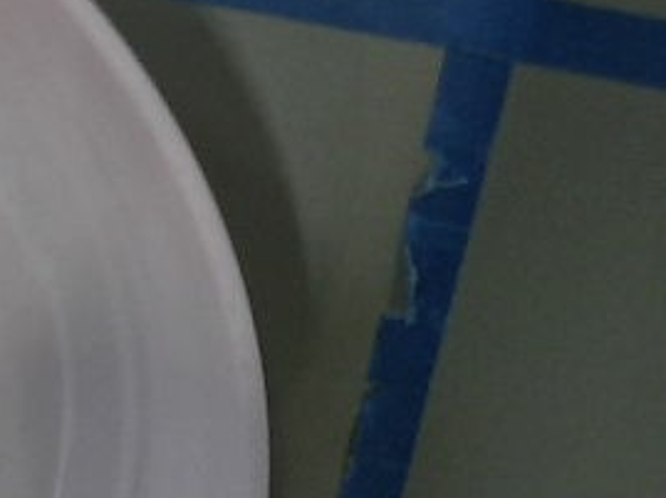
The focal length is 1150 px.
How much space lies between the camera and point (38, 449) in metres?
0.178

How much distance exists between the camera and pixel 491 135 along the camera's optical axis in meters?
0.170

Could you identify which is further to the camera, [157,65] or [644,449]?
[644,449]

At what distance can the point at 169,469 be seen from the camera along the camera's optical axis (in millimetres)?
177

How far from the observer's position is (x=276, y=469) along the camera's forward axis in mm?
183

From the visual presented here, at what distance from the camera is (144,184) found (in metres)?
0.165

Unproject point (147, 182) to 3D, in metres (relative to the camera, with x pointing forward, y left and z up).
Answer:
(0.164, 0.027, 0.010)

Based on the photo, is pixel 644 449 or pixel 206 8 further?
pixel 644 449

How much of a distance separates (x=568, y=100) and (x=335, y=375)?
0.177 ft

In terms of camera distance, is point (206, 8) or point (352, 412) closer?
point (206, 8)

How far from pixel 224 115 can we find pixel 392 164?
0.026 metres

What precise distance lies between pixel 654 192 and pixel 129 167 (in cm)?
7.7

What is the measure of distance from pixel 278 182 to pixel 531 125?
3.8cm

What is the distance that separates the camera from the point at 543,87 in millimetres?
169

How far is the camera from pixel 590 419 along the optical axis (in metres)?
0.185

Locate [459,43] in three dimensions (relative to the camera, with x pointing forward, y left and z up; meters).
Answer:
(0.166, -0.018, 0.029)

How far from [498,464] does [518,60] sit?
64 millimetres

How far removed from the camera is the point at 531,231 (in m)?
0.175

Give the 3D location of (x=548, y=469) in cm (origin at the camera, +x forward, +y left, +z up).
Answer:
(18.7, -3.4, -3.5)

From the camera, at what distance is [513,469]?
18.6 cm

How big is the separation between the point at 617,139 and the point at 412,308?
3.9 centimetres
